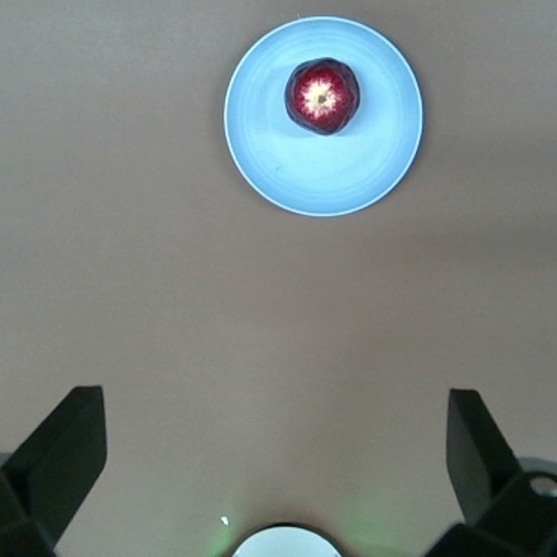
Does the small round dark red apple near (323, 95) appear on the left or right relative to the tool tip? Right
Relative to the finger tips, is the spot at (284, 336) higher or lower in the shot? Higher
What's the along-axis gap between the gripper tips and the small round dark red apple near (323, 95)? 14.5 in
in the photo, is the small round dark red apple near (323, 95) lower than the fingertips No
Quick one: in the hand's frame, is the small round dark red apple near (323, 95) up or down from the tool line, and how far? Up by 5.0 in
